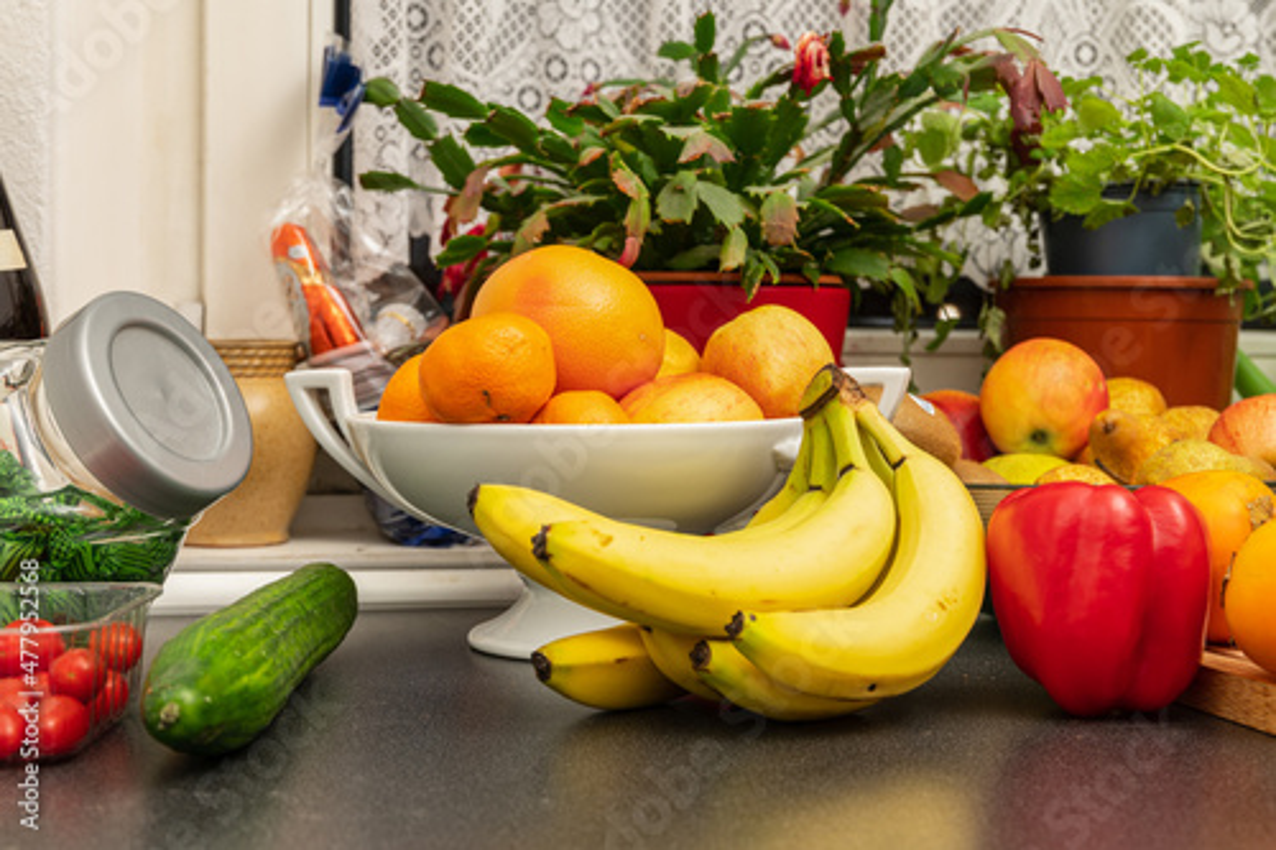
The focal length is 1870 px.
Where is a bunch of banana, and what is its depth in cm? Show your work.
Location: (771, 580)
Edges: (526, 575), (981, 550)
Size in pixels = √((981 - 526)² + (575 - 550)²) = 456 px
True size ≈ 18.5 cm
Distance = focal length × true size / size in pixels = 1870 × 18.5 / 456 = 75.9 cm
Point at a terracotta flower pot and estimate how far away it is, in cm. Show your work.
Location: (1136, 328)
Edges: (999, 294), (1233, 353)
Size in pixels = √((1233 - 999)² + (353 - 294)²) = 241 px
True size ≈ 16.0 cm
Distance = focal length × true size / size in pixels = 1870 × 16.0 / 241 = 124.1 cm
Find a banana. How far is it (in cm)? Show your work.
Location: (542, 509)
Edges: (488, 542), (835, 481)
Size in pixels = √((835 - 488)² + (542 - 481)²) = 352 px
True size ≈ 14.4 cm
Distance = focal length × true size / size in pixels = 1870 × 14.4 / 352 = 76.5 cm
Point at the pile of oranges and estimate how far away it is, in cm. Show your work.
Location: (598, 353)
Edges: (404, 363), (833, 358)
Size in pixels = √((833 - 404)² + (363 - 358)²) = 429 px
True size ≈ 20.4 cm
Distance = focal length × true size / size in pixels = 1870 × 20.4 / 429 = 88.9 cm
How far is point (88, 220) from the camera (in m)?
1.26
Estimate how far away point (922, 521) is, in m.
0.80
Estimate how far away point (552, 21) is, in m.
1.32
